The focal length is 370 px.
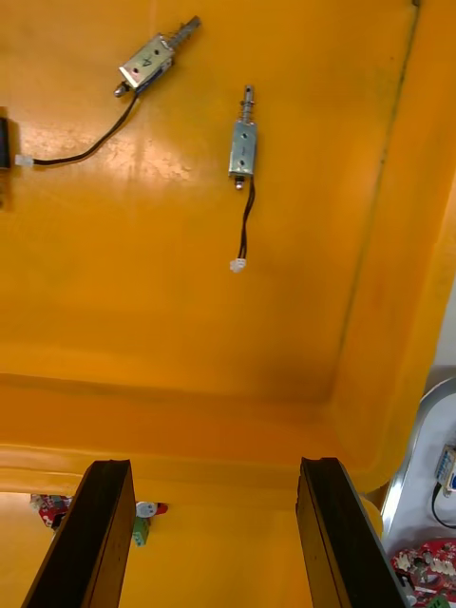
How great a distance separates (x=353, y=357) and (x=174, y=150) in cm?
17.5

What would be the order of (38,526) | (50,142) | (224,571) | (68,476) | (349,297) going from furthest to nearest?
(224,571) > (38,526) > (349,297) > (50,142) > (68,476)

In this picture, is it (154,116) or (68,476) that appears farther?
(154,116)

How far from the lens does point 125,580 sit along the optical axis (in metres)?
0.295

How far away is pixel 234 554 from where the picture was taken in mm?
297

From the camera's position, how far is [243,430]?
0.234 meters

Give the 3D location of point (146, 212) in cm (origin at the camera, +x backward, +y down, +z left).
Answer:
(-23.3, -5.1, 4.5)

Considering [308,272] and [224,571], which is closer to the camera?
[308,272]

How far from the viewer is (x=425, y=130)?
0.654 feet

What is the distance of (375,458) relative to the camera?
0.688 feet

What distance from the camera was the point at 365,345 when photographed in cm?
23.4

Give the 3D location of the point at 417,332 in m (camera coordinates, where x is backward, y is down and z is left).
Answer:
(-0.193, 0.019, -0.103)

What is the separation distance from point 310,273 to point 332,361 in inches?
2.64

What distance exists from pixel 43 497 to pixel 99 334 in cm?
12.4

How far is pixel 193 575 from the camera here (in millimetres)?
298

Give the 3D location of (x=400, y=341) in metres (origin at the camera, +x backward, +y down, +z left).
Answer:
(-0.200, 0.025, -0.098)

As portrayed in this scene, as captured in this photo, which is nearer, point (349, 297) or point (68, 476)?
point (68, 476)

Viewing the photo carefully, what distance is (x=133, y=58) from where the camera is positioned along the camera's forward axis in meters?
0.199

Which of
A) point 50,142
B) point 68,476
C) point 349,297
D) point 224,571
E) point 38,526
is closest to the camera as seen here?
point 68,476

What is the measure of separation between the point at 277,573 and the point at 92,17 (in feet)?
1.361

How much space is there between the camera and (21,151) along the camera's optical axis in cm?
21.9

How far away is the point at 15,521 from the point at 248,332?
0.223 meters

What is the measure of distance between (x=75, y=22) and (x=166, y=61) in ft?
0.190
